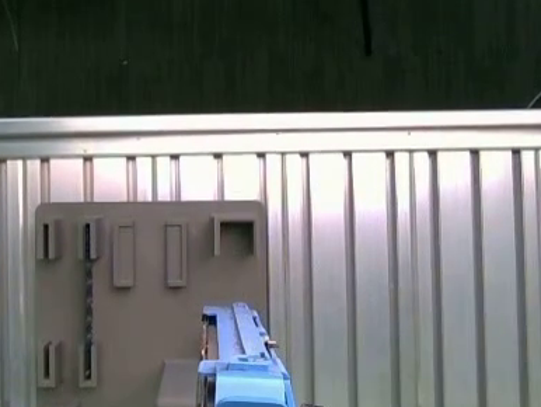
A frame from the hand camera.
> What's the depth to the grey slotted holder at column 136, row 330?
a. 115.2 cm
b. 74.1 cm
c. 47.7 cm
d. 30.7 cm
c
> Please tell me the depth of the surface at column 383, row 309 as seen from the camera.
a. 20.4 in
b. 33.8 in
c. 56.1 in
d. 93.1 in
a
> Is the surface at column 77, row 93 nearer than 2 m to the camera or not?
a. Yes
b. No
a
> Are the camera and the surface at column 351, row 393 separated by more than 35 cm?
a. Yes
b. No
a
